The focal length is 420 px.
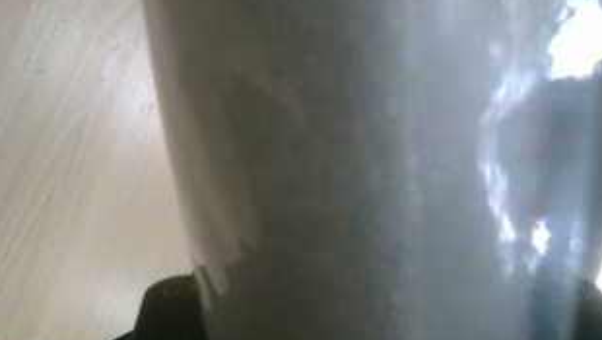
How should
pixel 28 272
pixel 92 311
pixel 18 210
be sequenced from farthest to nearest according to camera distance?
pixel 92 311
pixel 28 272
pixel 18 210

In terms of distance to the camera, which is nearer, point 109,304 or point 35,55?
point 35,55

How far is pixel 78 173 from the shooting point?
0.950ft

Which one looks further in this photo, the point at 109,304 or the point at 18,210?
the point at 109,304

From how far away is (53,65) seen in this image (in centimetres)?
23.6

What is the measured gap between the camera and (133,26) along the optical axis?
288mm

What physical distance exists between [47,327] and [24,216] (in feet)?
0.39

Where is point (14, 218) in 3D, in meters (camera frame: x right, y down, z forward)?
(-0.168, 0.029, 0.249)

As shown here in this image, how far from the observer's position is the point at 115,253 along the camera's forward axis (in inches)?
14.96

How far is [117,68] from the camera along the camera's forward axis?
290mm

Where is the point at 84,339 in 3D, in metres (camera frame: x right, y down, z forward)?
(-0.200, 0.157, 0.386)

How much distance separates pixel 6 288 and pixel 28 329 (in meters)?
0.05

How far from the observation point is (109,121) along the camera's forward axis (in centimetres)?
30.2

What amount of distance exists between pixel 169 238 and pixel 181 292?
442mm

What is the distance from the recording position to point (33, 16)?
0.698 feet

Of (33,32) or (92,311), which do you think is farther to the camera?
(92,311)

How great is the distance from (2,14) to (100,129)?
0.11 meters

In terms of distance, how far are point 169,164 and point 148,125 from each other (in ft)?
0.24

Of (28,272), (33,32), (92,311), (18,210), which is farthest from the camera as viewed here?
(92,311)

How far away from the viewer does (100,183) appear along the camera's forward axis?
0.32 metres

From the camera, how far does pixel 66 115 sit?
0.26 m

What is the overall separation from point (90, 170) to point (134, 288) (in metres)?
0.20

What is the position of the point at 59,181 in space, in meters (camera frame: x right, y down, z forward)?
(-0.156, 0.008, 0.275)
